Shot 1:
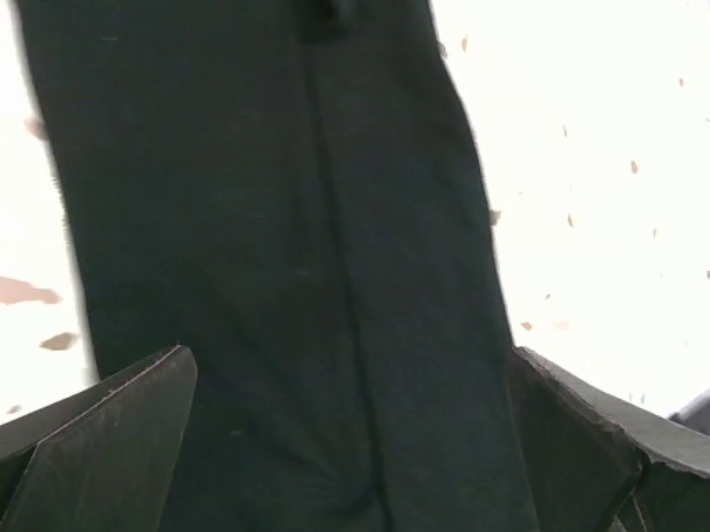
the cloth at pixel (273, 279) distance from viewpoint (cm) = 27.3
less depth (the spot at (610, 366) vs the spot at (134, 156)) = spot at (134, 156)
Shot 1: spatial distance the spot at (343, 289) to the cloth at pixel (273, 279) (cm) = 4.1
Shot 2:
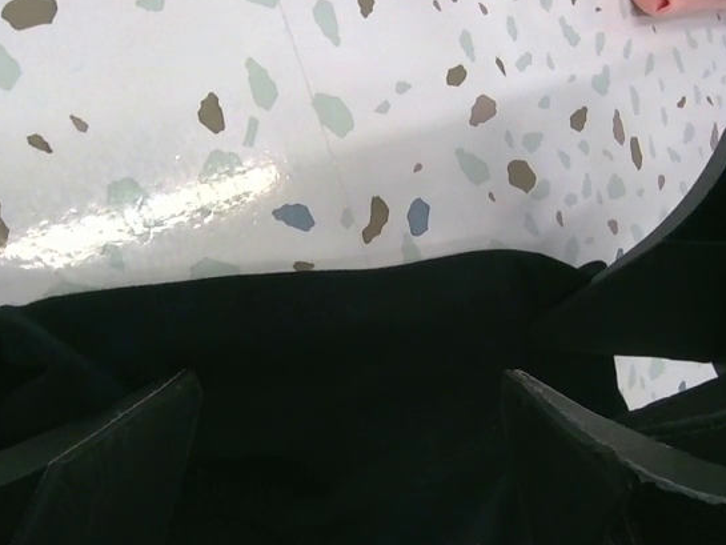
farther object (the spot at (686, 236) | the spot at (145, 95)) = spot at (686, 236)
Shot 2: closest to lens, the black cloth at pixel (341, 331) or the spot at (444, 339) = black cloth at pixel (341, 331)
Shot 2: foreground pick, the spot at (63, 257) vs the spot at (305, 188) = spot at (63, 257)
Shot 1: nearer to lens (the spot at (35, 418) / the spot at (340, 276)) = spot at (35, 418)
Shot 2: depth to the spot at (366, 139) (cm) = 20.3
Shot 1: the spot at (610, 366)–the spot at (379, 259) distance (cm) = 24.2
